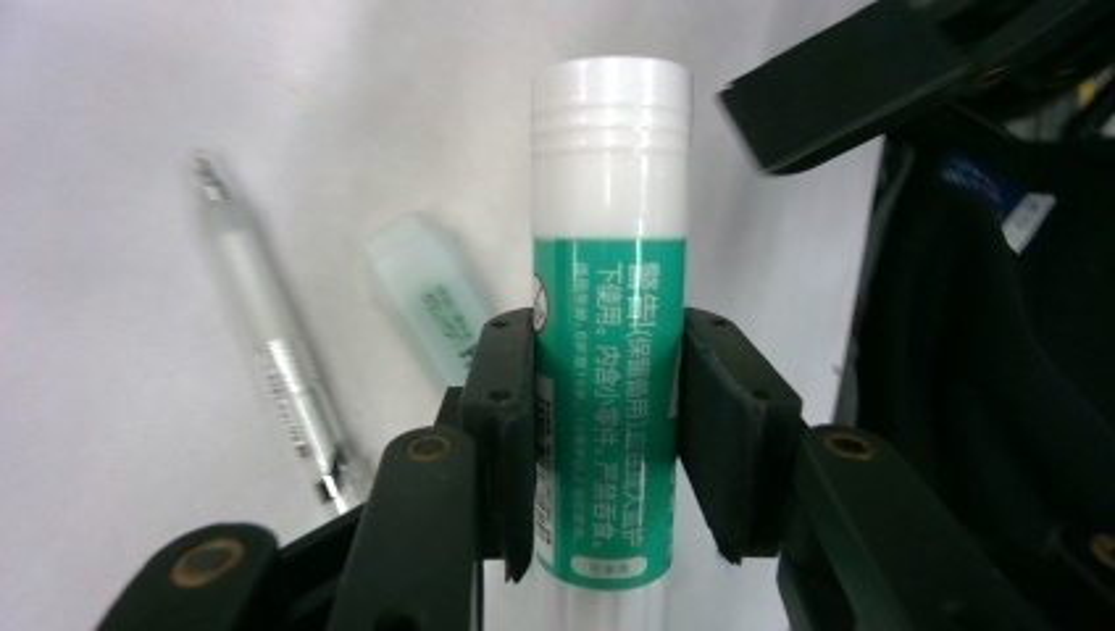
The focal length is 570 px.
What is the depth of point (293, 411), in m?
0.144
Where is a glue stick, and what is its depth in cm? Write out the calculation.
Location: (608, 138)
Endpoints: (537, 344), (679, 344)
Size in pixels = 679 - 537 = 142 px
Actual size: about 2.0 cm
Distance from the camera = focal length * actual size / size in pixels = 570 * 2.0 / 142 = 8.0 cm
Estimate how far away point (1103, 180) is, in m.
0.269
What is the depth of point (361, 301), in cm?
15.8
